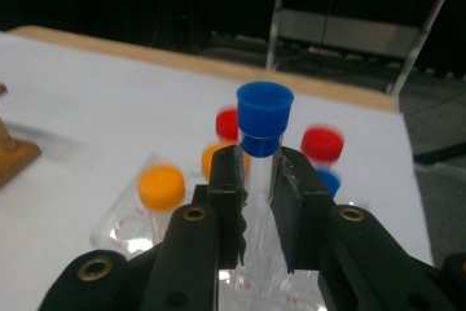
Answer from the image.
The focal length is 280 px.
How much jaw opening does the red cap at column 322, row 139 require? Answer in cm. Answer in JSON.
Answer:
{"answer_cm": 2.0}
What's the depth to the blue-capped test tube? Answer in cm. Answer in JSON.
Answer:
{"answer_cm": 6.7}
